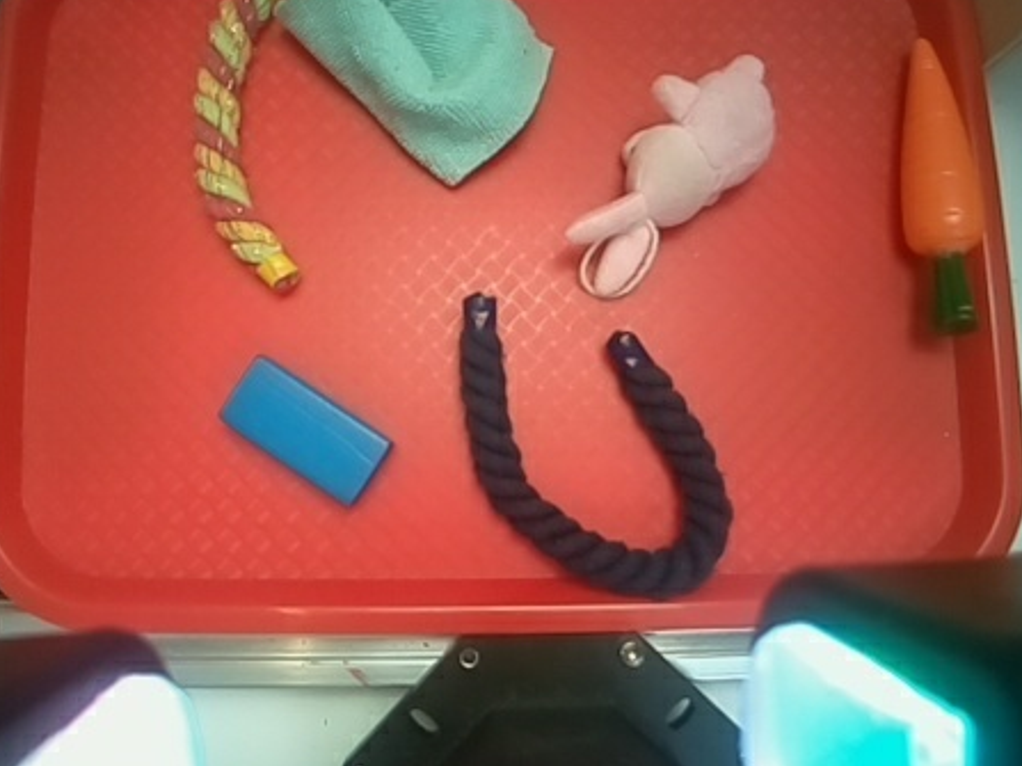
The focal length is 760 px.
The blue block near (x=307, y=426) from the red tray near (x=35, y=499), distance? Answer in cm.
11.5
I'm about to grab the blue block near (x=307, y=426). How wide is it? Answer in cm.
2.8
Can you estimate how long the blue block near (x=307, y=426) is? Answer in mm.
61
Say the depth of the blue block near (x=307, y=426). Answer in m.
0.274
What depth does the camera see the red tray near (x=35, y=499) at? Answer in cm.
28.7
